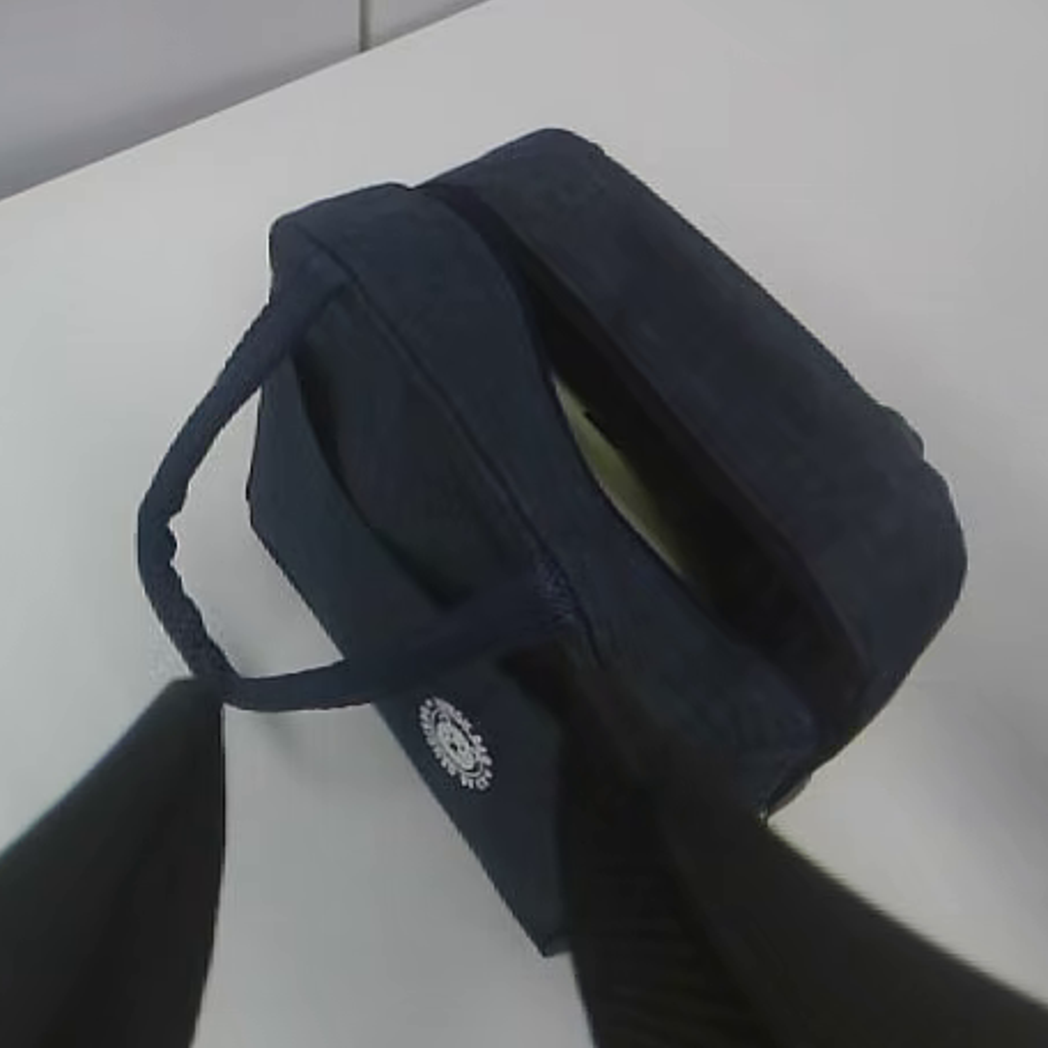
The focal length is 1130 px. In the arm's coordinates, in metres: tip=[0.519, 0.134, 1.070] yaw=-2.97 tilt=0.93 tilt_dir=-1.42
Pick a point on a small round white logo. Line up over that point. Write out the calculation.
Small round white logo: at (449, 731)
Where the gripper would land: (345, 1042)
Offset right in the picture ≈ 0.031 m
Offset up in the picture ≈ 0.083 m
Picture right, in the arm's axes = (cos(yaw), sin(yaw)) = (cos(-2.97), sin(-2.97)) = (-0.985, -0.171)
Picture up, in the arm's axes = (-sin(yaw), cos(yaw)) = (0.171, -0.985)
Move = offset right · picture right + offset up · picture up = 0.031 · (-0.985, -0.171) + 0.083 · (0.171, -0.985) = (-0.016, -0.087) m
Goal = tip + move = (0.519, 0.134) + (-0.016, -0.087) = (0.503, 0.047) m
Length of the move = √((-0.016)² + (-0.087)²) = 0.088 m
Lined up before the move (within 0.02 m)? 0.088 ≥ 0.02, so no
